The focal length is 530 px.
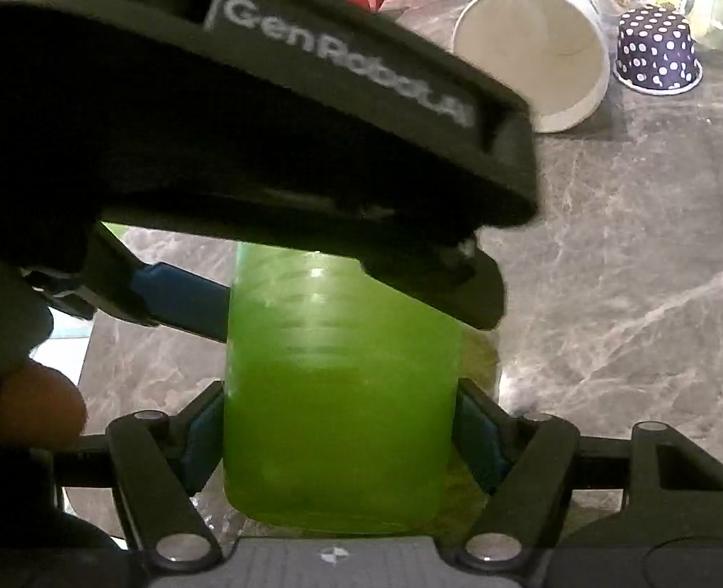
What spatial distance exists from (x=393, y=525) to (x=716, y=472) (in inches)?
2.75

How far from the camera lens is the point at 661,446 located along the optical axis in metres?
0.08

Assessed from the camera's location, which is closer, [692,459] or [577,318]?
[692,459]

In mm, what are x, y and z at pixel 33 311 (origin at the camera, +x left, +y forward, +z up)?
(54, 75, -3)

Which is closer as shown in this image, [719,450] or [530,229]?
[719,450]

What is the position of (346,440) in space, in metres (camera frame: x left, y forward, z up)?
(0.003, 0.109, -0.031)

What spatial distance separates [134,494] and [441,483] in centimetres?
7.6

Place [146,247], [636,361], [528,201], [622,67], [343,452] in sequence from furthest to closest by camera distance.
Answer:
[146,247]
[622,67]
[636,361]
[343,452]
[528,201]

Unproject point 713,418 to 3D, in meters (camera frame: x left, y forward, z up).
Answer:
(-0.104, 0.128, -0.038)

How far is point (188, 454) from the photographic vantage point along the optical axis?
0.10 metres

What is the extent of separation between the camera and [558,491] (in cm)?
7.2

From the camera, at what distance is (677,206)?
17.6cm

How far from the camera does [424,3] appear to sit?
1.220 feet

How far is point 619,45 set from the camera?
0.726 feet

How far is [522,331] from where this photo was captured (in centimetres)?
17.2

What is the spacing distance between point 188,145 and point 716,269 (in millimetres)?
174

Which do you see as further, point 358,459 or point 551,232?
point 551,232

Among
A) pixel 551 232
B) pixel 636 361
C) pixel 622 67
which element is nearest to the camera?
pixel 636 361

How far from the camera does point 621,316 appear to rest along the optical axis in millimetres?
161

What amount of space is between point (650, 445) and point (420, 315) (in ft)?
0.19

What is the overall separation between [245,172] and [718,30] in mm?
286

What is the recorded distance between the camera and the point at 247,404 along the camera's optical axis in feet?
0.38

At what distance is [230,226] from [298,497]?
0.197 ft
